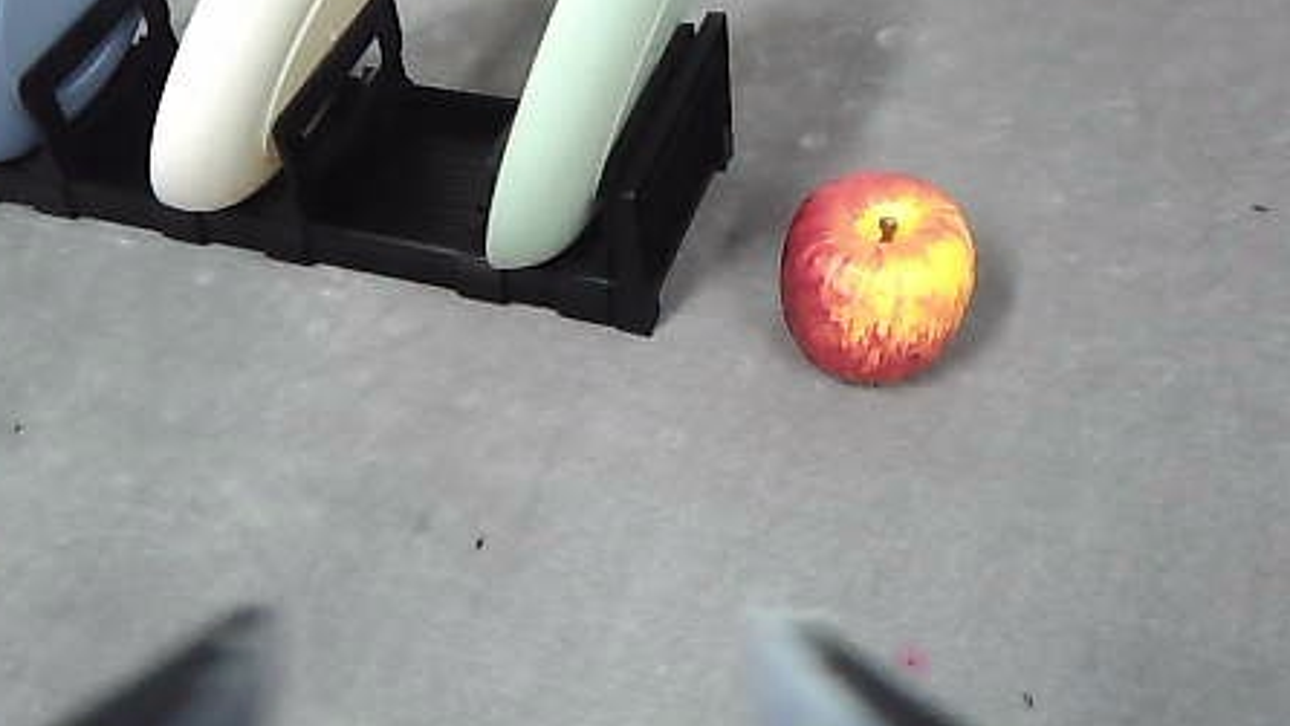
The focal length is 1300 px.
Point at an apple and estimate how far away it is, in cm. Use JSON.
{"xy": [877, 270], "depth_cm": 46.0}
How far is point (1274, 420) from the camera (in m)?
0.467
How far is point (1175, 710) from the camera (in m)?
0.406
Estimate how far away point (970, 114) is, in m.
0.593
